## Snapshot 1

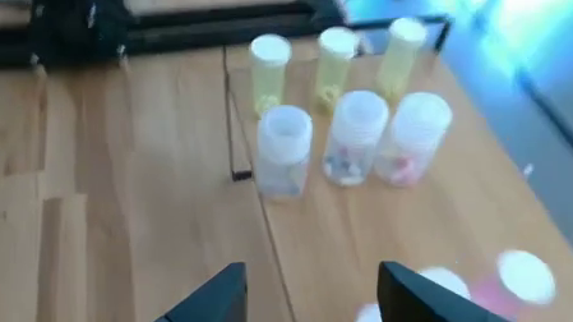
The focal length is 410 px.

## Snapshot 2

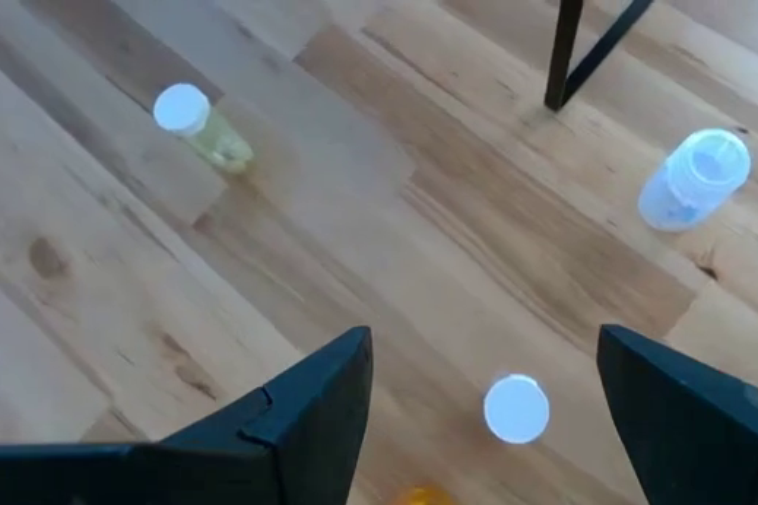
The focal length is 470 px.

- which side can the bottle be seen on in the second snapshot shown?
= left
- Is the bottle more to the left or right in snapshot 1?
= right
